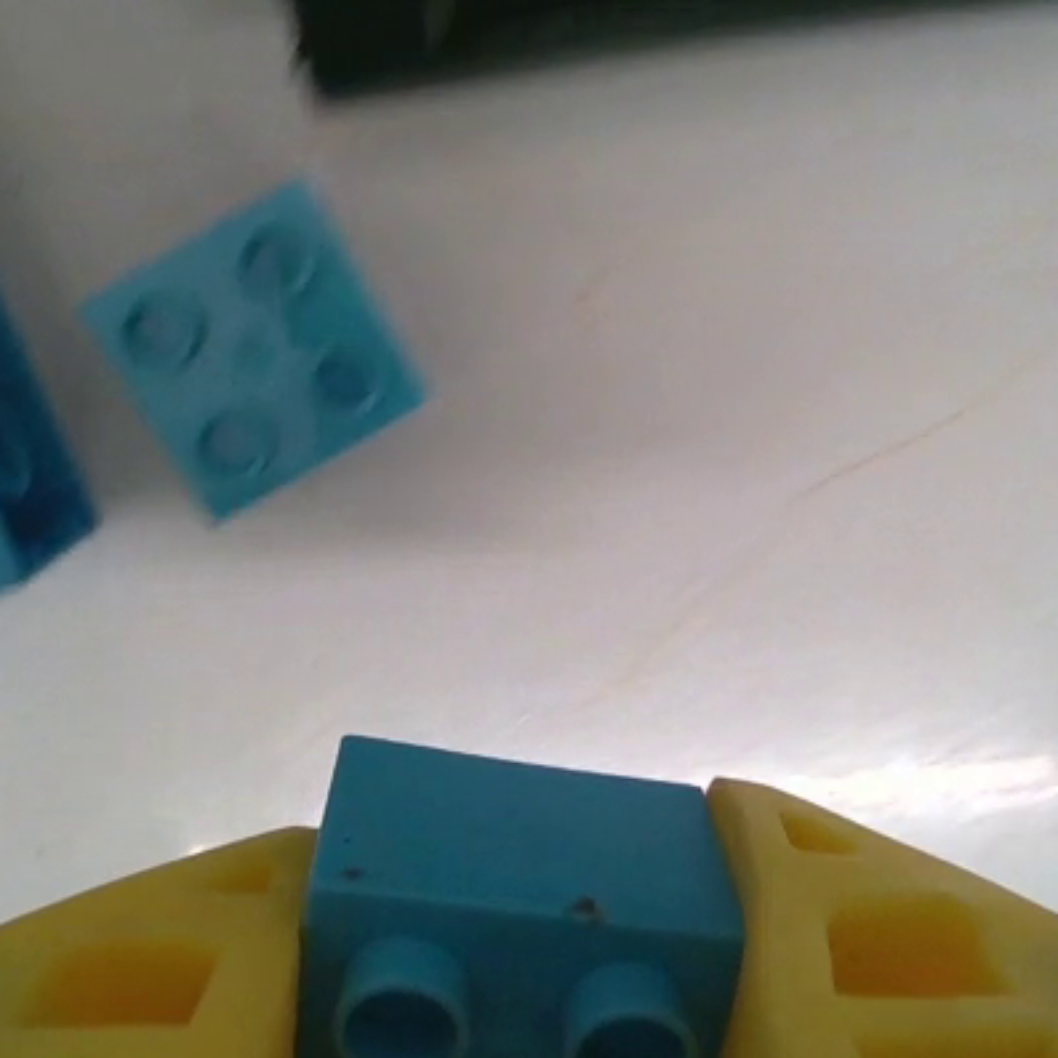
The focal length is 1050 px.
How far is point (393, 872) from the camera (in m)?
0.068
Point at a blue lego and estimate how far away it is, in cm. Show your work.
Location: (515, 891)
Edge pixels: (308, 924), (741, 953)
Size in the image = sqrt((741 - 308)**2 + (953 - 924)**2) = 434 px
True size ~ 2.9 cm
Depth = focal length * true size / size in the image = 1050 * 2.9 / 434 = 7.0 cm
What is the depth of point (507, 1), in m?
0.109
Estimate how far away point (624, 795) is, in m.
0.081
